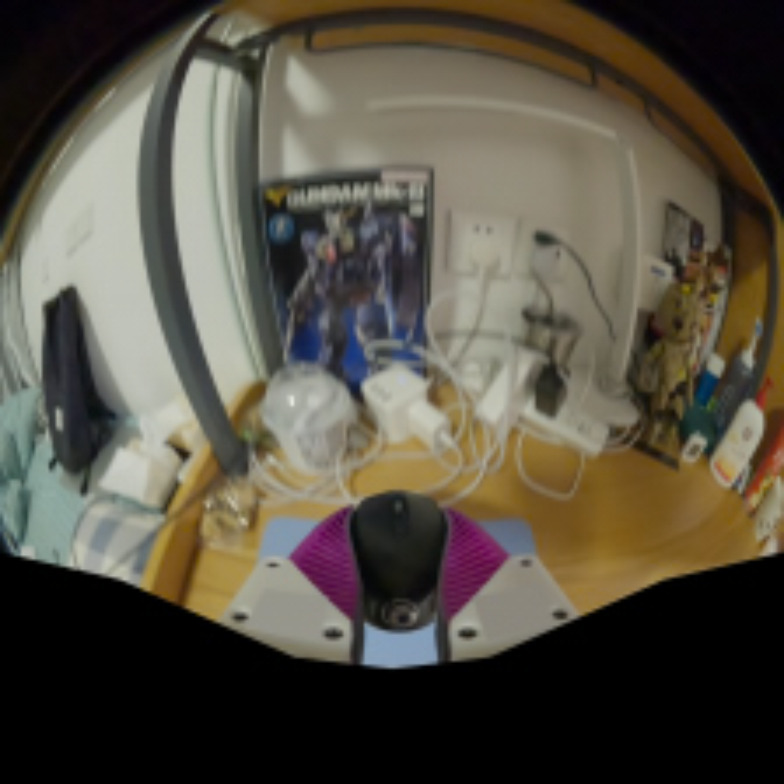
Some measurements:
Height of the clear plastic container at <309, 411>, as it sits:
10 centimeters
